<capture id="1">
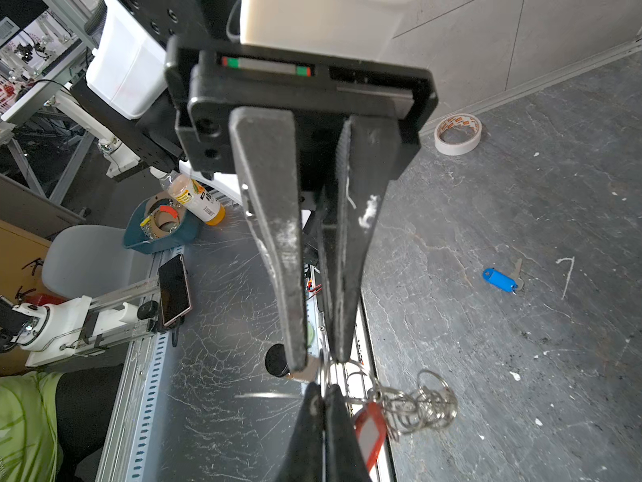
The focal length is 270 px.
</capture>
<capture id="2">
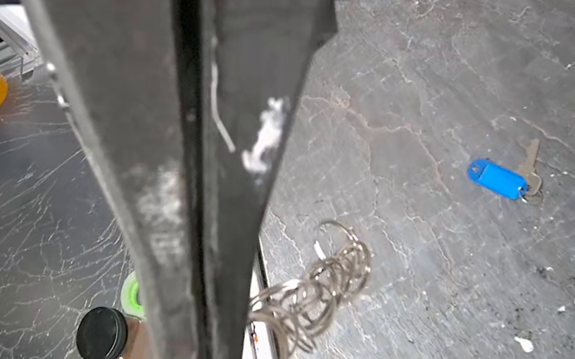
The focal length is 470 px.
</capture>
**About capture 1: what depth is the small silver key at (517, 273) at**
about 42.8 cm

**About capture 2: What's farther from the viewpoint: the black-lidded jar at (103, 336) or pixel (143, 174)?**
the black-lidded jar at (103, 336)

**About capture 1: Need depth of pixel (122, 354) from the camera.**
about 71.1 cm

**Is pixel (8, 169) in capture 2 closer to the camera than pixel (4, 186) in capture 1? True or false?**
true

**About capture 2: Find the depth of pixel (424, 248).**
about 44.7 cm

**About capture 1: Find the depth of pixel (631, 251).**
about 38.6 cm

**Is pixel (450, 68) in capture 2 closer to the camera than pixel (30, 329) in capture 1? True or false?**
true

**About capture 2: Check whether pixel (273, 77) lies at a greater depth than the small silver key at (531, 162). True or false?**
false

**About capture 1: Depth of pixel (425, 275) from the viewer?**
about 48.1 cm

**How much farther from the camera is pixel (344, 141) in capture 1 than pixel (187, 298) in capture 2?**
2.3 cm

